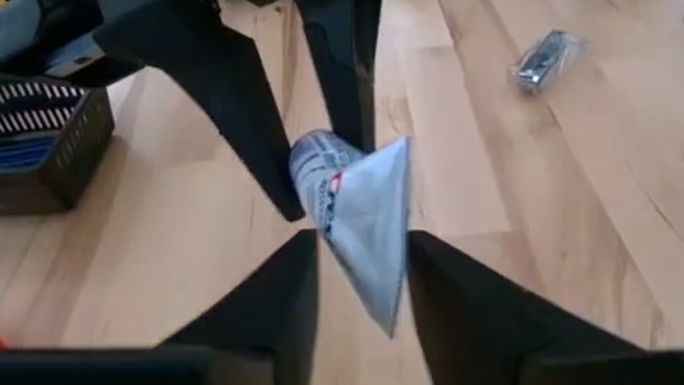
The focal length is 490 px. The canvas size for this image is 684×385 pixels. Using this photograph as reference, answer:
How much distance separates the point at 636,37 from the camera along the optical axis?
37.4cm

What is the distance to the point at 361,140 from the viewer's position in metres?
0.14

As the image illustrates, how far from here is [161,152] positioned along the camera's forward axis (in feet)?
1.14

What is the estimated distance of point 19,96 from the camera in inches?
14.13

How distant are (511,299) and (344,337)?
0.17 m

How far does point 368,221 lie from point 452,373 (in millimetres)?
29

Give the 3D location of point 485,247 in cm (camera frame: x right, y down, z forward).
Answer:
(7.5, 2.8, 26.3)

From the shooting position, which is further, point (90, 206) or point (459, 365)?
point (90, 206)

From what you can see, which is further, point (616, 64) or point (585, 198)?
point (616, 64)

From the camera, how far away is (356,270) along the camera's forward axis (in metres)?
0.10

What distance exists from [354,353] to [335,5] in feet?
0.52

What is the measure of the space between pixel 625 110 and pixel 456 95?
0.11 m

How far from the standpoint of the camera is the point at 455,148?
0.32 meters

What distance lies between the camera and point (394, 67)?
38.5cm

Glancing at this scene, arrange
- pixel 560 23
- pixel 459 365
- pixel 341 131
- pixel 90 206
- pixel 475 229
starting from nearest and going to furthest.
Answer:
pixel 459 365
pixel 341 131
pixel 475 229
pixel 90 206
pixel 560 23

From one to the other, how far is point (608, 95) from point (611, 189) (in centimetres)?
8.7

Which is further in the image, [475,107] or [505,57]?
[505,57]

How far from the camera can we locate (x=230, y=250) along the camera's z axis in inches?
11.06

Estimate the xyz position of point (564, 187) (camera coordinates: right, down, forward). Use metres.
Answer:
(0.126, -0.003, 0.284)

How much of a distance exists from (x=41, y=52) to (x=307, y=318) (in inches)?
5.41

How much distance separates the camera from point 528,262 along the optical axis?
25.4 cm

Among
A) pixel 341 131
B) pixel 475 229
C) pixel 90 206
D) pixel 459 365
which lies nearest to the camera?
pixel 459 365

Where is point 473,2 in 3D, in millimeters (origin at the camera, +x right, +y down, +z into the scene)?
(117, -170, 438)
